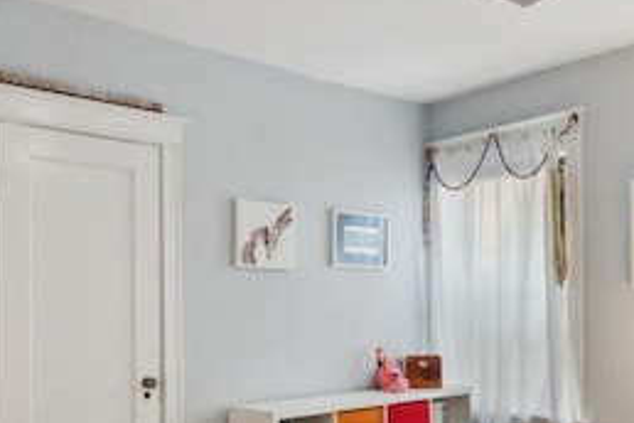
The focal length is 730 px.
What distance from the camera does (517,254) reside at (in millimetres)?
4231

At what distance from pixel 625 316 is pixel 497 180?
1146 mm

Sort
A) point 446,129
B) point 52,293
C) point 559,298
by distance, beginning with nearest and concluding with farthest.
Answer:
point 52,293
point 559,298
point 446,129

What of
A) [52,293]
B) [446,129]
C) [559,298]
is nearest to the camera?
[52,293]

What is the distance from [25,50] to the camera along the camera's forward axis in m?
3.44

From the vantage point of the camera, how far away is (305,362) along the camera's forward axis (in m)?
4.17

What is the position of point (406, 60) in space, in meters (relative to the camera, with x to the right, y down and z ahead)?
(0.51, -0.80, 4.13)

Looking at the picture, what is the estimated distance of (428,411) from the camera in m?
4.05

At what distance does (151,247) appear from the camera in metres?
3.65

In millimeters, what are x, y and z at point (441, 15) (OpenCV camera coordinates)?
(590, -887, 3523)

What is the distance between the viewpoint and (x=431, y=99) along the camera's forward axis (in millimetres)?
4904

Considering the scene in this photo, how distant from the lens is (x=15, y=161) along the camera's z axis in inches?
131

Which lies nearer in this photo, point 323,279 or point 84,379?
point 84,379

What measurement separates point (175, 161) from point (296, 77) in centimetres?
98

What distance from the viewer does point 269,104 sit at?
4.23 m

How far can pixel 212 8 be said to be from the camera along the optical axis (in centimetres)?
350

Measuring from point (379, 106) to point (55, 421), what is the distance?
2674mm

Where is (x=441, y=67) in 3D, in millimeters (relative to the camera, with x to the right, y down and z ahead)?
(717, -793, 4255)

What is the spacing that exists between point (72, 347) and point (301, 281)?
134 cm

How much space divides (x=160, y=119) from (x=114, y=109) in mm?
231

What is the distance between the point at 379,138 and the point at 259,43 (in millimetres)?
1131

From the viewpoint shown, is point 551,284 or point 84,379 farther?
point 551,284

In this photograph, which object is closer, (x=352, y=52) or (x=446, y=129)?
(x=352, y=52)
